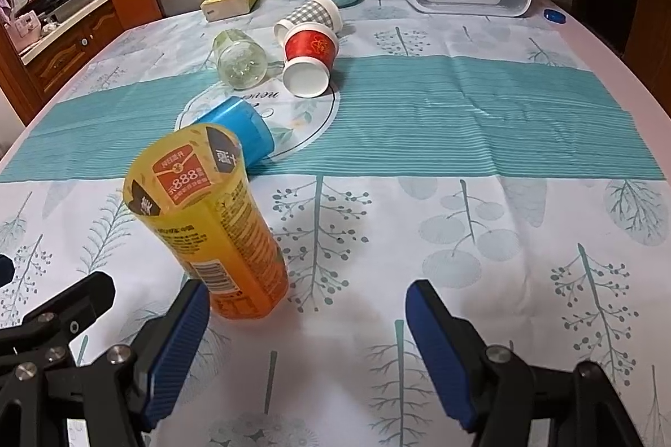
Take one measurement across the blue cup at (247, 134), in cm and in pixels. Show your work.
Physical size ≈ 6.6 cm
Endpoints: (215, 107), (270, 153)
Apparent size = sqrt((270 - 215)^2 + (153 - 107)^2) = 72 px
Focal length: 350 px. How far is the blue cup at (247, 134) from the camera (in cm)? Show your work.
Distance from the camera = focal length * physical size / apparent size = 350 * 6.6 / 72 = 32.1 cm
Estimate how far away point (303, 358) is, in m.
0.20
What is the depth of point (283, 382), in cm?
19.6
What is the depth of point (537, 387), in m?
0.06
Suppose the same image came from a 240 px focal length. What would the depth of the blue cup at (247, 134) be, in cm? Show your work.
Distance from the camera = focal length * physical size / apparent size = 240 * 6.6 / 72 = 22.0 cm
